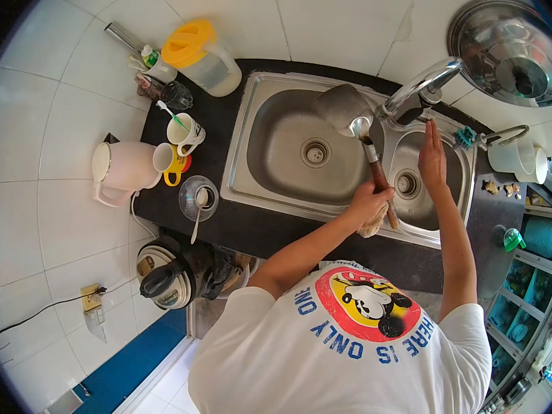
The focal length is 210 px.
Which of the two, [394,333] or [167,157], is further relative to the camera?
[167,157]

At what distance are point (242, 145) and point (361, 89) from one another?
14.37 inches

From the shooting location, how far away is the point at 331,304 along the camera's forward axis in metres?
0.233

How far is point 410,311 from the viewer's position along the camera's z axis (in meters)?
0.211

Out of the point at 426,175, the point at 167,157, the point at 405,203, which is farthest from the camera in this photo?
the point at 405,203

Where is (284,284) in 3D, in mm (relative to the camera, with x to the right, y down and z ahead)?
(15, 142, 370)

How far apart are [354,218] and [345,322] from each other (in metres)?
0.198

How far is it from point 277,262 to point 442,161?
41.5 cm

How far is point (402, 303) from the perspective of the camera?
0.746 feet

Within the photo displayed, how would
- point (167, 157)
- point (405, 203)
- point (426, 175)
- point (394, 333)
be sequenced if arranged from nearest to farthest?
point (394, 333) < point (426, 175) < point (167, 157) < point (405, 203)

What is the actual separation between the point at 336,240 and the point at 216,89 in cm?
52.4

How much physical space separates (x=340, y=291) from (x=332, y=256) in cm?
31.0

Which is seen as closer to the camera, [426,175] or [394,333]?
[394,333]

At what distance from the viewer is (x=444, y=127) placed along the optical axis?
17.24 inches

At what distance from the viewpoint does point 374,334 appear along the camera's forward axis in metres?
0.194

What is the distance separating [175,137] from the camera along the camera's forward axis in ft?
1.622

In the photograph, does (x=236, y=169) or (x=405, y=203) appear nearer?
(x=236, y=169)

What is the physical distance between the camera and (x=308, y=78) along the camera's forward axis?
1.650 feet

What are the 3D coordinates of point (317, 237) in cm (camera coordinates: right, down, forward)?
(7.4, 5.5, 37.1)

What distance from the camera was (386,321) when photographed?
20.7 cm

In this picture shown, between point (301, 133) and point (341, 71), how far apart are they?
282 mm

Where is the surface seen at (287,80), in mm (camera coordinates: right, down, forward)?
(28, -354, 516)

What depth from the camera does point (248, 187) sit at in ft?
1.890
